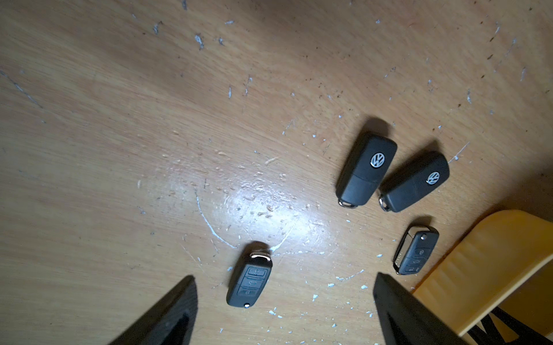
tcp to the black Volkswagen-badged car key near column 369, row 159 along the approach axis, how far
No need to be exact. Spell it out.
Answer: Nine centimetres.
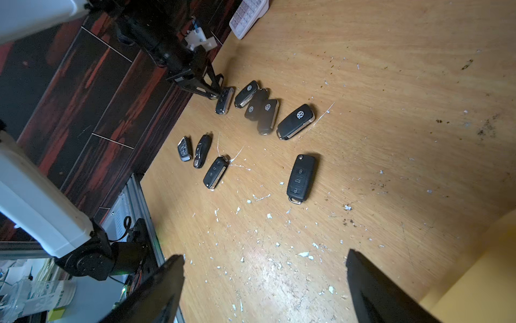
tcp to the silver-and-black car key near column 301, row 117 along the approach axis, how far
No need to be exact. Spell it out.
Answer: Twenty-three centimetres.
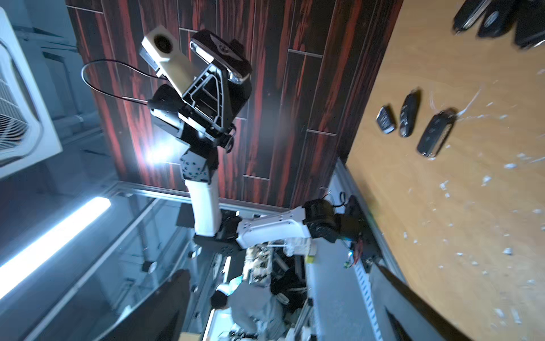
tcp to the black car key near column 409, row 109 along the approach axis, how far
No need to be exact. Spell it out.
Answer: Thirty-two centimetres.
